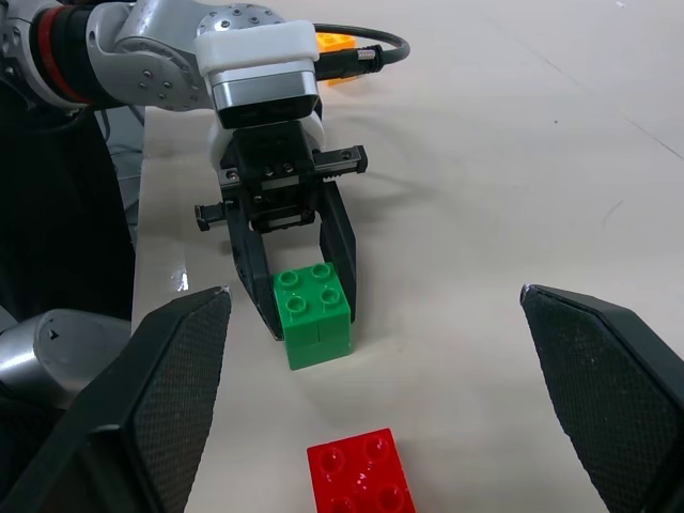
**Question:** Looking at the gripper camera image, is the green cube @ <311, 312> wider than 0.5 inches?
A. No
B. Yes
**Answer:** B. Yes

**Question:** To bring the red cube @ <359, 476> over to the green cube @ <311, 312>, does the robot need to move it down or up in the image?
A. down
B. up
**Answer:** B. up

